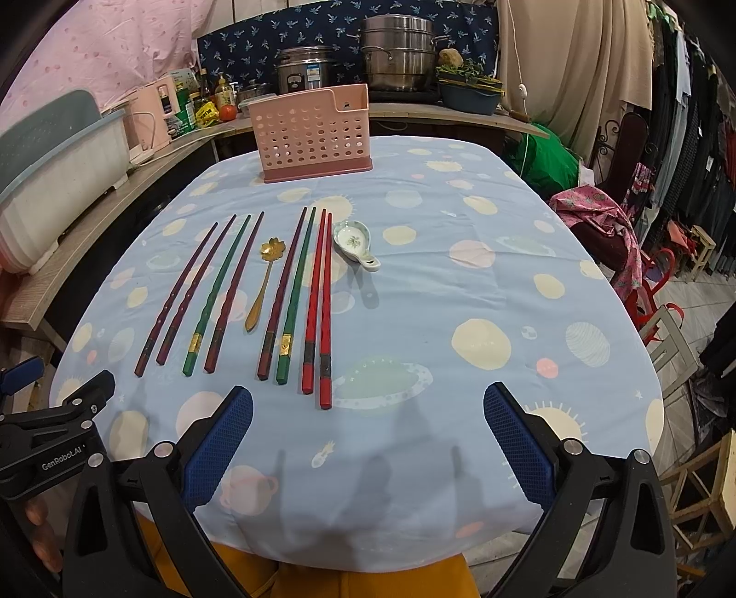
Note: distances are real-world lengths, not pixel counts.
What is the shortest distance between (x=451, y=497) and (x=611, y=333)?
0.21 m

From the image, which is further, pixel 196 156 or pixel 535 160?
pixel 535 160

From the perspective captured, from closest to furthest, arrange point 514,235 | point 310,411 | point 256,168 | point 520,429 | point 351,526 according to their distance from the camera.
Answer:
point 520,429
point 351,526
point 310,411
point 514,235
point 256,168

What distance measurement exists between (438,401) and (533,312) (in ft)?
0.40

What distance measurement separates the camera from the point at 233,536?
117mm

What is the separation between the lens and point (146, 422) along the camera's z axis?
0.16m

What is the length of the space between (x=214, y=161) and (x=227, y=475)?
92.9 centimetres

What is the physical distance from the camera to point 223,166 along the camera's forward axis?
0.54 meters

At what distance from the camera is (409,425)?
0.17 metres

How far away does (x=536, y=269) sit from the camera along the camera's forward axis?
0.844ft

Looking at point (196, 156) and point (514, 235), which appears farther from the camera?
point (196, 156)

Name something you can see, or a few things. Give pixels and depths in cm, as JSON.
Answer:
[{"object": "gold spoon", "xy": [265, 281], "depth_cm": 26.2}, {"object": "pink basket", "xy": [315, 134], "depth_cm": 37.2}, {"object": "white spoon", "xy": [354, 242], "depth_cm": 28.9}, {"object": "table", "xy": [460, 368], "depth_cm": 19.3}]

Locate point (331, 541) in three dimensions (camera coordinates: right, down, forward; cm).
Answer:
(-2.2, 13.1, 12.1)

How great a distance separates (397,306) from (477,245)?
0.401 feet

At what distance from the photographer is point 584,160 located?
0.97 m

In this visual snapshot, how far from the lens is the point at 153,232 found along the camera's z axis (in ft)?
1.17

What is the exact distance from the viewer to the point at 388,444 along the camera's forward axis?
0.527ft

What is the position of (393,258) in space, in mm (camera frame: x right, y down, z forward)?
(23, -49, 274)
